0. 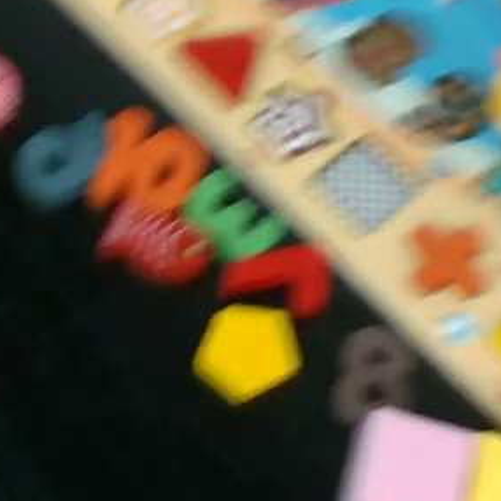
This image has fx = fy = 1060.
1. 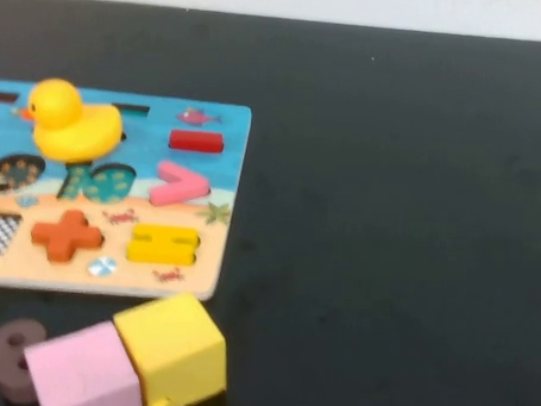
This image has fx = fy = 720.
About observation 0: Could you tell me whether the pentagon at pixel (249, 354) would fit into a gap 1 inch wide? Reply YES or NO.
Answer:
NO
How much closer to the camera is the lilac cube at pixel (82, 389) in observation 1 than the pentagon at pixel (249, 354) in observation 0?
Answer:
5.3 inches
